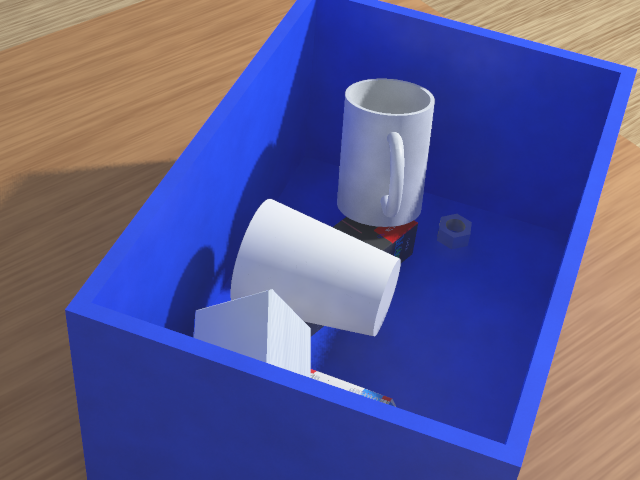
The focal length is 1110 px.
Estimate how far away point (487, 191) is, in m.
0.94
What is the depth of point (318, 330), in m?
0.84
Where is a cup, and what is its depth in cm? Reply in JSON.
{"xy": [315, 270], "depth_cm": 74.2}
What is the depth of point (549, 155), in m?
0.89
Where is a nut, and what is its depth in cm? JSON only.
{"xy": [456, 226], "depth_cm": 92.5}
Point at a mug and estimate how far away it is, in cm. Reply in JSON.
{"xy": [384, 151], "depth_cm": 82.3}
